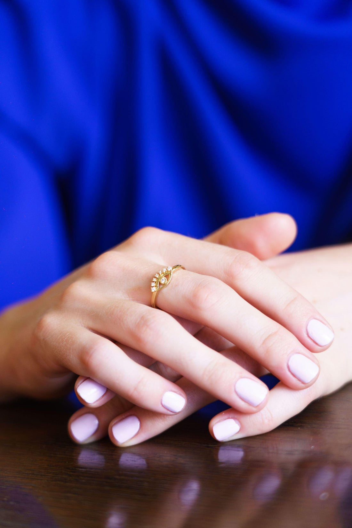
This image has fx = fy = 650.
Where along the depth axis is the diamond ring at (162, 281), counting from the camera?
A: 80.7 centimetres
B: 147.1 centimetres
C: 44.3 centimetres
D: 24.3 centimetres
D
